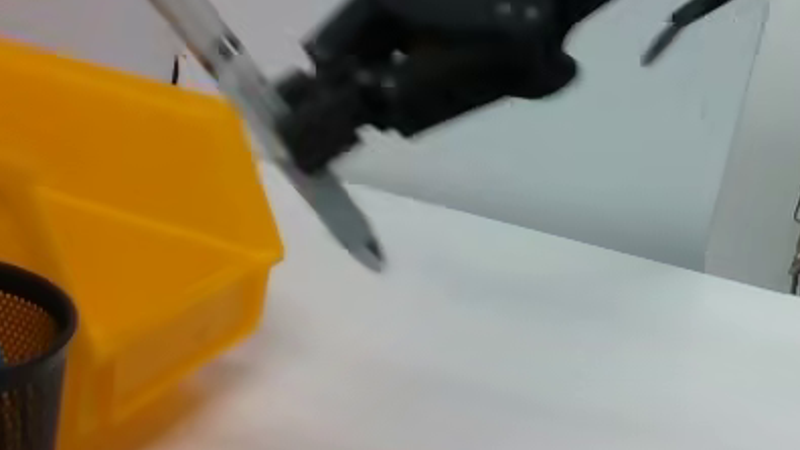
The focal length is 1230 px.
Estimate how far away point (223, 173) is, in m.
0.53
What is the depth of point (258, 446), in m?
0.50
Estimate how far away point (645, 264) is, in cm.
82.2
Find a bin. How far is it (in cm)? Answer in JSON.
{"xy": [120, 221], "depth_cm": 54.2}
